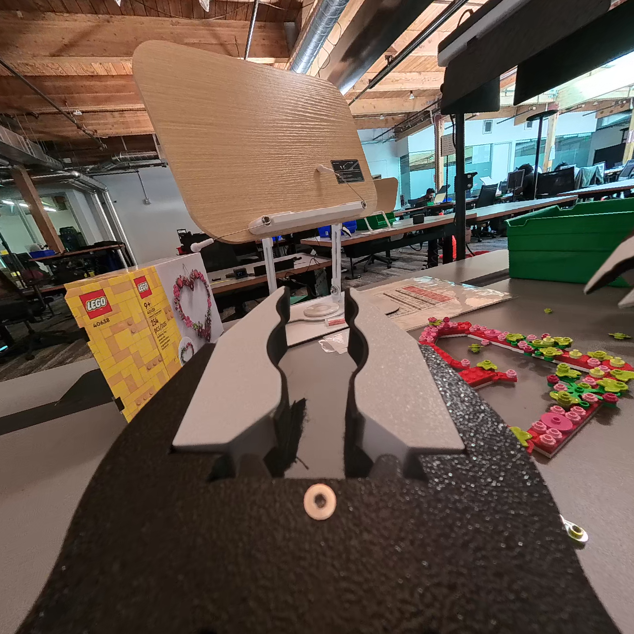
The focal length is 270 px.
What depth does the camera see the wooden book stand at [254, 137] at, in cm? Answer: Roughly 35.7 centimetres.
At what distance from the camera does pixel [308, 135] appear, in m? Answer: Roughly 0.415 metres.
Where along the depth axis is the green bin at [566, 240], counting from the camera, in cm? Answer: Roughly 41.0 centimetres.
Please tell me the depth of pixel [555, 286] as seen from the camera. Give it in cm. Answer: Roughly 42.1 centimetres.
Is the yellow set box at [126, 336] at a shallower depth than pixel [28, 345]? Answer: Yes.
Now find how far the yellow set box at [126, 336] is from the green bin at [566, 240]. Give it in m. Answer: Roughly 0.598 metres.
